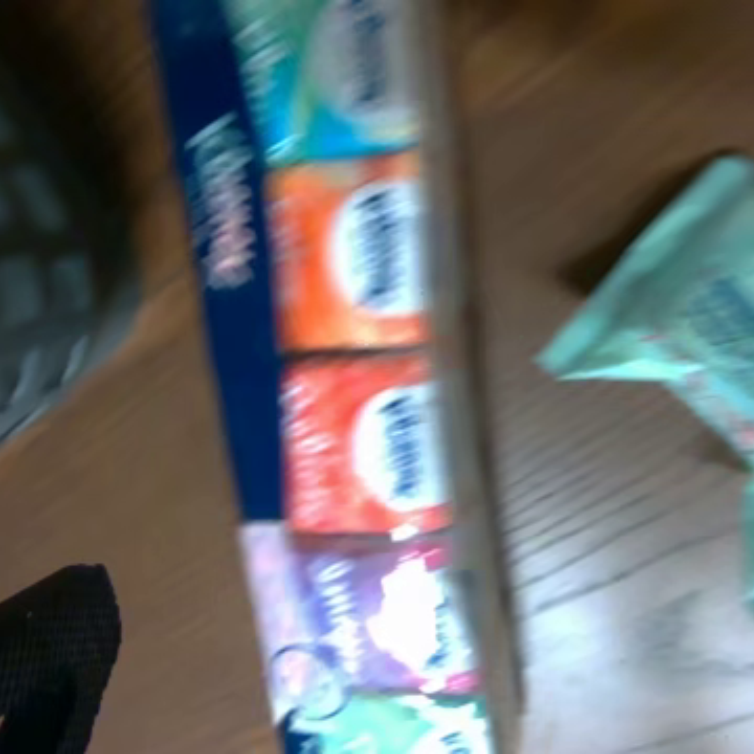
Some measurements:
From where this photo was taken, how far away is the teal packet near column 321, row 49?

17.6 cm.

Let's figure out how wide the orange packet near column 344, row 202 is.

4.0 cm.

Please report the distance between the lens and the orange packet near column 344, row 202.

18.2 cm.

